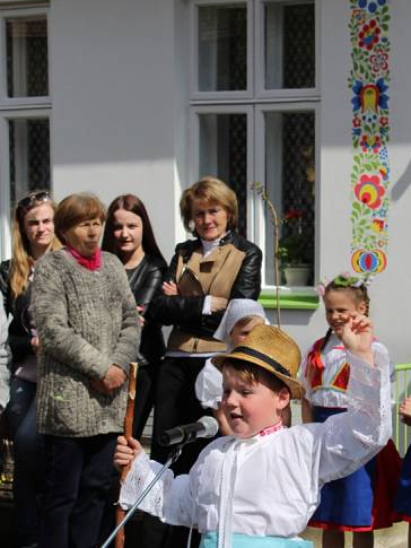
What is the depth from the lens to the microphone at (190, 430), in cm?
437.9
